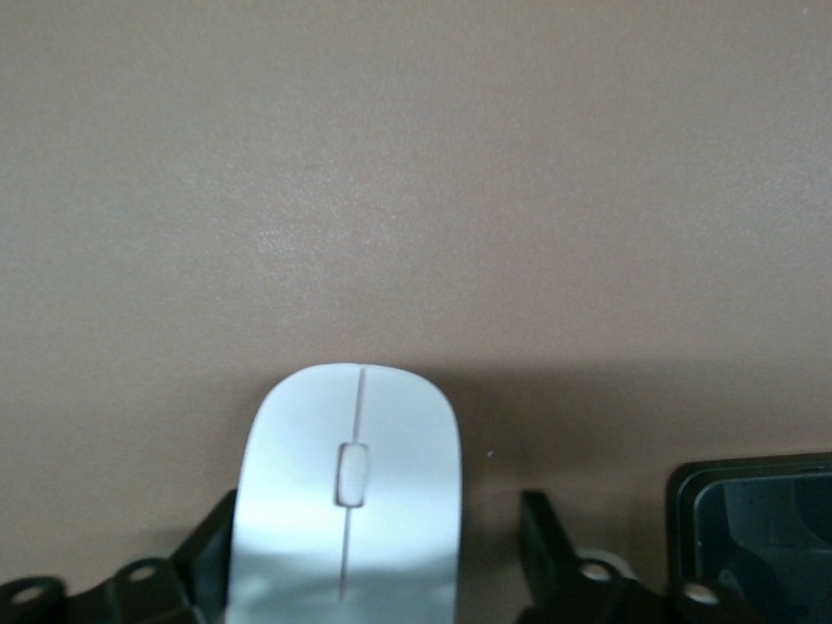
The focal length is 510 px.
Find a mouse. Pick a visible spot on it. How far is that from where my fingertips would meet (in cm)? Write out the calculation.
Where the fingertips would meet: pixel (388, 508), depth ≈ 16.4 cm
Mouse: pixel (347, 512), depth ≈ 12.8 cm
Ahead = object depth - fingertip depth = 12.8 - 16.4 = -3.6 cm
Right of the fingertips ≈ -0.8 cm
Down from the fingertips ≈ -1.3 cm
Distance = √(ahead² + right² + down²) = √((-3.6)² + (-0.8)² + (-1.3)²) = 3.9 cm
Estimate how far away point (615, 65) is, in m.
0.152
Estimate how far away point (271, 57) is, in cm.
14.8
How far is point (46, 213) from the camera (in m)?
0.146
